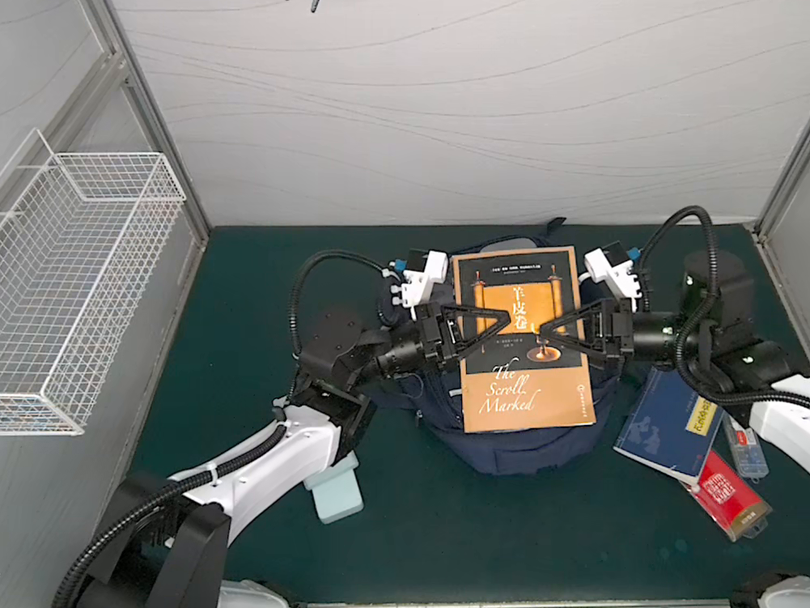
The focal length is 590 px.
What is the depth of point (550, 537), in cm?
84.5
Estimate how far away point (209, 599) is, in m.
0.448
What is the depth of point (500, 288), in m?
0.697
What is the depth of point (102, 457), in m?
0.921
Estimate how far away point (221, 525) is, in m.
0.438
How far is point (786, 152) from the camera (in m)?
1.144
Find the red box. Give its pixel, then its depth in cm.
(731, 501), 88.0 cm
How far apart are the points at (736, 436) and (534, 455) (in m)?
0.333
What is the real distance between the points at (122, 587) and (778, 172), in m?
1.221
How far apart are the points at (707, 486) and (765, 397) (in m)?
0.398
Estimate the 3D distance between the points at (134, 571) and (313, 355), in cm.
22.8
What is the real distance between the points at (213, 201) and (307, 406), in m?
0.743
